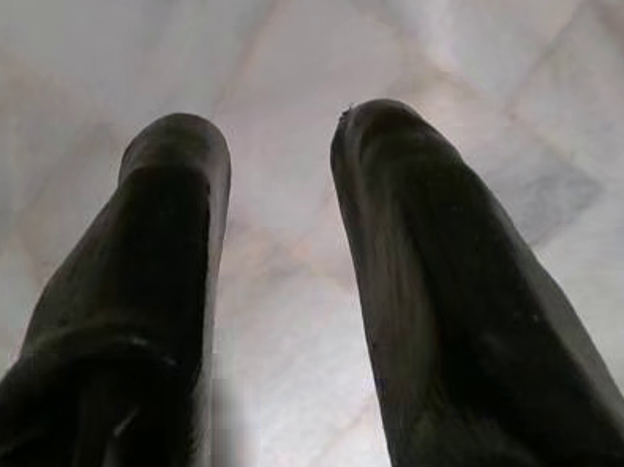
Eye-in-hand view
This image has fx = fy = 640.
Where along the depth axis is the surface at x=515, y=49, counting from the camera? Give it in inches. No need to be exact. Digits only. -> 26
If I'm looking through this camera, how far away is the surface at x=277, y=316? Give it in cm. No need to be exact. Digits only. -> 64
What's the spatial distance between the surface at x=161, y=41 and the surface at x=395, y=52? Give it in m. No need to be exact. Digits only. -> 0.24
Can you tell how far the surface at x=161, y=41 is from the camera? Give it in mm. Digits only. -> 614
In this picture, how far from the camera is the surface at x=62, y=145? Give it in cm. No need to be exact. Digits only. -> 60
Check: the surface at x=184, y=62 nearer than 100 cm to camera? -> Yes
